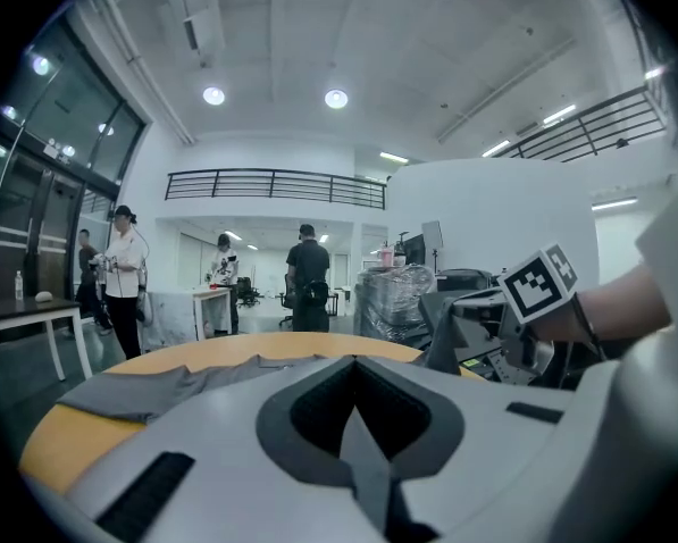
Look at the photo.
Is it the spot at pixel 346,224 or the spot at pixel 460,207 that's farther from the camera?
spot at pixel 346,224
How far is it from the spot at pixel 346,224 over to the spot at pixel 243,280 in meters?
5.10
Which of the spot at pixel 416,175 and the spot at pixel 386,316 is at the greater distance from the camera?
spot at pixel 416,175
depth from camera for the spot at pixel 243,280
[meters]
6.75
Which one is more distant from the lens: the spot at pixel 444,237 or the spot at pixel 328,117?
spot at pixel 328,117
